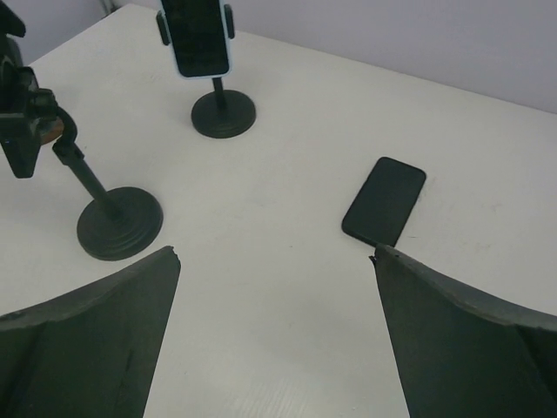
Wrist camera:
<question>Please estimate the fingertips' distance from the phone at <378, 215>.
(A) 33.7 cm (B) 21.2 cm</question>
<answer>(A)</answer>
